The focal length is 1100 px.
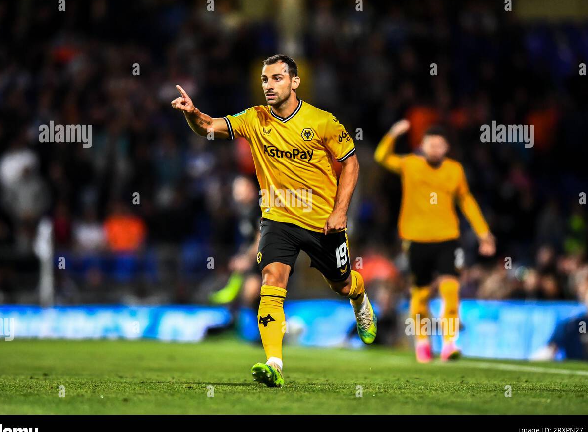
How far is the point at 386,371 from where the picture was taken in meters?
11.0

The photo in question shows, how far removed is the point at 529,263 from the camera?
1857cm

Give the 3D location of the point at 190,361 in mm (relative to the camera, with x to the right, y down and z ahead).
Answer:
(-1165, 1645, 12373)

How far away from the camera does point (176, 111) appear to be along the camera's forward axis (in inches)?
876

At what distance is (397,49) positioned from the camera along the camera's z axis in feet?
79.3

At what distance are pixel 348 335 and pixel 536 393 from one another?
935cm

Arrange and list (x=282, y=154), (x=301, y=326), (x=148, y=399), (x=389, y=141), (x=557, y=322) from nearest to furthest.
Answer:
(x=148, y=399) < (x=282, y=154) < (x=389, y=141) < (x=557, y=322) < (x=301, y=326)

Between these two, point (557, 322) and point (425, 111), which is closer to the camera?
point (557, 322)

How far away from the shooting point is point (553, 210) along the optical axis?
19.8 m

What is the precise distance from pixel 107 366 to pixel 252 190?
205 inches

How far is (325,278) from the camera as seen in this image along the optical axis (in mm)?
9609

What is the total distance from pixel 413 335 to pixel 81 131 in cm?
837

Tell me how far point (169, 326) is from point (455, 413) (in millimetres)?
12637

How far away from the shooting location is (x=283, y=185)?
29.8 ft

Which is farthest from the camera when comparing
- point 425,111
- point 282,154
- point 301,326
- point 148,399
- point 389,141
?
point 425,111

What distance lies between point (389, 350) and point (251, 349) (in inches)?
85.2

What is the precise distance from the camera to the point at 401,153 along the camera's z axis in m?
21.0

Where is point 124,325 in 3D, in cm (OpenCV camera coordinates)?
(-294, 191, 1905)

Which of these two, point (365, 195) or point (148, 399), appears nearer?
point (148, 399)

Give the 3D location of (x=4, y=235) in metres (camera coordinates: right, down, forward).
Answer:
(-5.09, 0.34, 19.29)

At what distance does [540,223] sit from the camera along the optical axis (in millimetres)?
20003

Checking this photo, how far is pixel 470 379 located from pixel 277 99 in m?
3.03

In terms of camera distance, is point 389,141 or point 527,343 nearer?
point 389,141
